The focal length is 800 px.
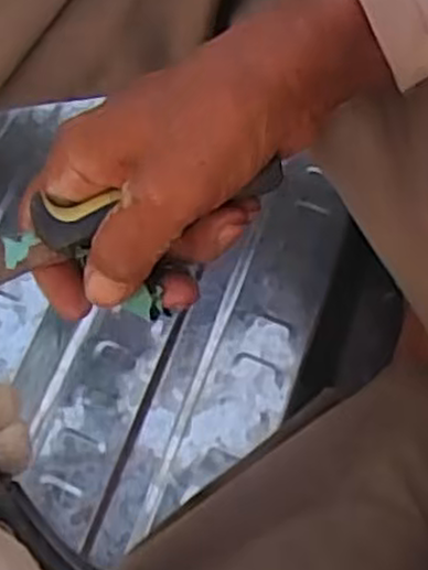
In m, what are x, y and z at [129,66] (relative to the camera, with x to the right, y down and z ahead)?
(-0.044, -0.115, 0.411)

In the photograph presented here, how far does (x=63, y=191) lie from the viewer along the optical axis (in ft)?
1.04

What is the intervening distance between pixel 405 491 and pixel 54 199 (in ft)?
0.77

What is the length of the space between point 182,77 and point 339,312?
287 millimetres

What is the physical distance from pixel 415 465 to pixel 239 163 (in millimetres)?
225

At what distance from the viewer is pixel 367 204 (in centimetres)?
39.6

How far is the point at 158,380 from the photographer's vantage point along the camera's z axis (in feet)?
1.54

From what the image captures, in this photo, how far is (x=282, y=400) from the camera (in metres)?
0.48

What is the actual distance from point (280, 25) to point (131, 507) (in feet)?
0.89

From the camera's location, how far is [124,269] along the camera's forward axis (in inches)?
12.07

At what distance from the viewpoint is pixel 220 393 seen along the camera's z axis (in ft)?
1.55

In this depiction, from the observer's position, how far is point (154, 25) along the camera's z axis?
396mm

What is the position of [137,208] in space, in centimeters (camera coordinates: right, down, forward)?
(-2.8, -2.8, 28.8)

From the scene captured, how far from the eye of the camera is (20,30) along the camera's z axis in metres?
0.40

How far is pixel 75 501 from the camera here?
439 millimetres

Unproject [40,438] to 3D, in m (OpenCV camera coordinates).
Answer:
(-0.095, 0.081, 0.444)

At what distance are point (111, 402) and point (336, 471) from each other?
0.405ft
